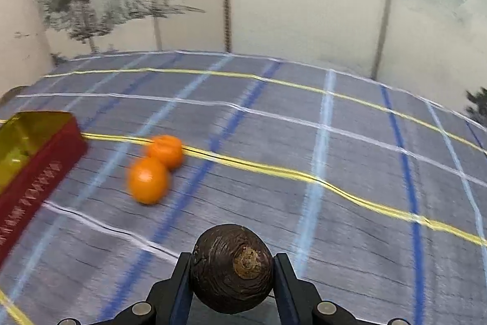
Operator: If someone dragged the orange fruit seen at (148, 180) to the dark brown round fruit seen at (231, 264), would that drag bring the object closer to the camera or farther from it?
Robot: Closer
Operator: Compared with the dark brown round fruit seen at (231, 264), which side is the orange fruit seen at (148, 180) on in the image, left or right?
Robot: Left
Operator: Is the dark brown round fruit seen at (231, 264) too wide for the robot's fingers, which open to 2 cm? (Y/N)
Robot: Y
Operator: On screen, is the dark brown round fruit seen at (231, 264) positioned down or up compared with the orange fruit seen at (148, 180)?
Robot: Down
